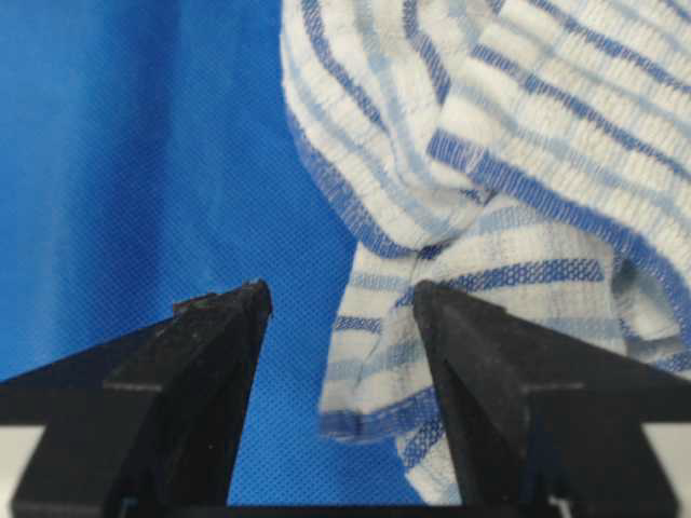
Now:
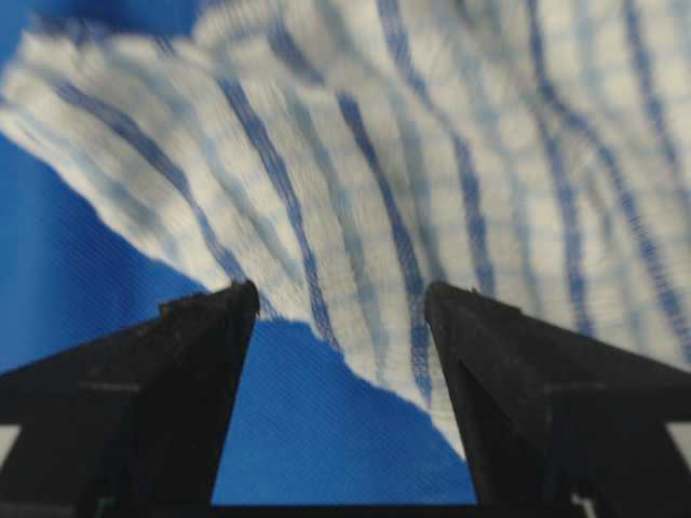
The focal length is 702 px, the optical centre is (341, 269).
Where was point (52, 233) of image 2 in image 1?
hidden
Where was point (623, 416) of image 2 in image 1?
on the gripper
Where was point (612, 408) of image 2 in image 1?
on the gripper
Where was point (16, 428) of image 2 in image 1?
on the gripper
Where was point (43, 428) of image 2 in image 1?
on the gripper
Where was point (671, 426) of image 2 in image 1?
on the gripper
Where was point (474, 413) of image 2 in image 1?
on the gripper
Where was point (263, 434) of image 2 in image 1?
out of view
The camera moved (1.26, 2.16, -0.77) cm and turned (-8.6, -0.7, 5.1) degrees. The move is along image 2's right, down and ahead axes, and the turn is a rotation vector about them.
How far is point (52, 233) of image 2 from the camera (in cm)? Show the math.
Same point in image 1: hidden, so can't triangulate
Depth by eye ≈ 20.0 cm
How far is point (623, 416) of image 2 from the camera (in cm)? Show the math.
Same point in image 1: it moves with the camera, so can't triangulate
Depth by eye ≈ 7.7 cm
